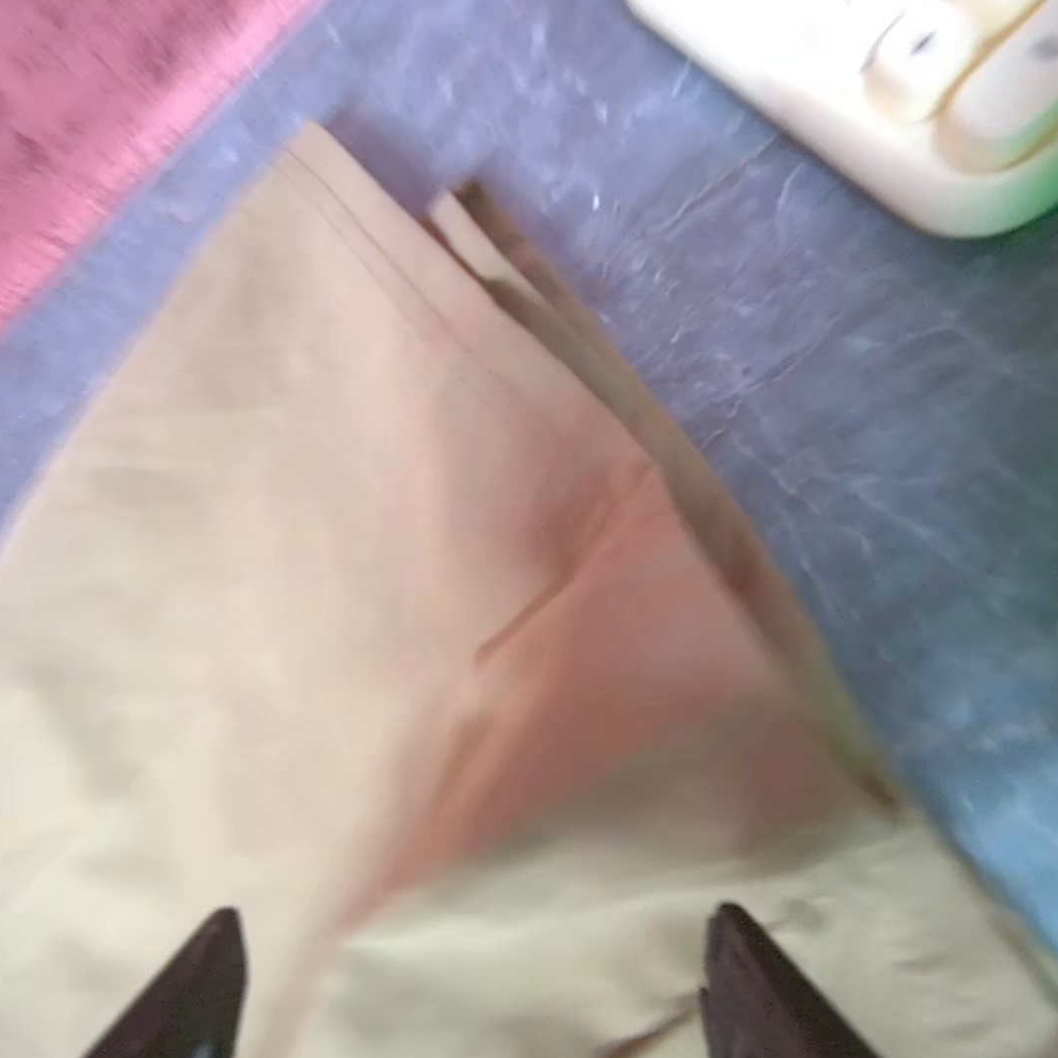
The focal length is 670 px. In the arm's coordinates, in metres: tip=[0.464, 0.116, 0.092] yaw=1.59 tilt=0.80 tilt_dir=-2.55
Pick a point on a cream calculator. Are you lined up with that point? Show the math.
Cream calculator: pixel (971, 101)
Where the gripper would land if it went straight down: (622, 844)
Error right in the image ~ 0.084 m
Error up in the image ~ 0.141 m
Image right, in the arm's axes = (cos(yaw), sin(yaw)) = (cos(1.59), sin(1.59)) = (-0.019, 1.000)
Image up, in the arm's axes = (-sin(yaw), cos(yaw)) = (-1.000, -0.019)
Move = error right * image right + error up * image up = 0.084 * (-0.019, 1.000) + 0.141 * (-1.000, -0.019) = (-0.143, 0.081) m
Goal = tip + move = (0.464, 0.116) + (-0.143, 0.081) = (0.321, 0.197) m
Length of the move = sqrt((-0.143)**2 + 0.081**2) = 0.164 m
Lined up (within 0.02 m)? 0.164 >= 0.02, so no
